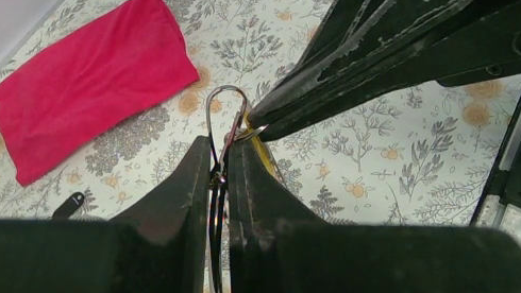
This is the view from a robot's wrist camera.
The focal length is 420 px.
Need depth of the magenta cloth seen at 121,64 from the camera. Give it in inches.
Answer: About 23.9 in.
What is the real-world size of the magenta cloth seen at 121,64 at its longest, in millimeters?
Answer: 294 mm end to end.
